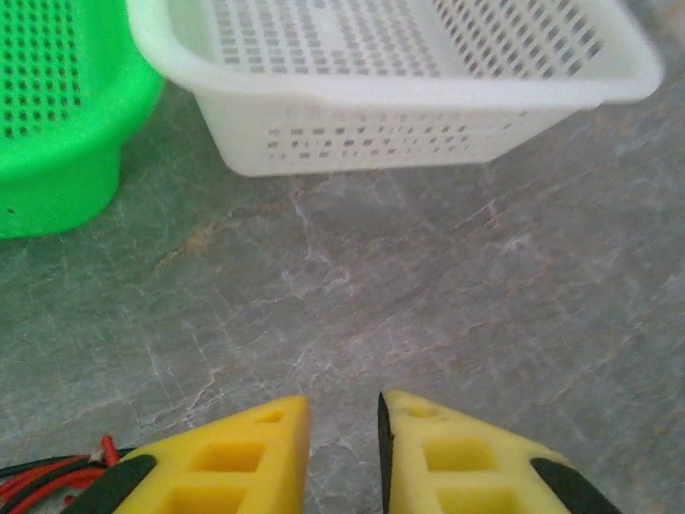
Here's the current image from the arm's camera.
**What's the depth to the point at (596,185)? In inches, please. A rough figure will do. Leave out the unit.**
13

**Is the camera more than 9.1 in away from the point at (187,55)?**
No

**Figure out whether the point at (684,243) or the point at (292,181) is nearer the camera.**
point at (292,181)

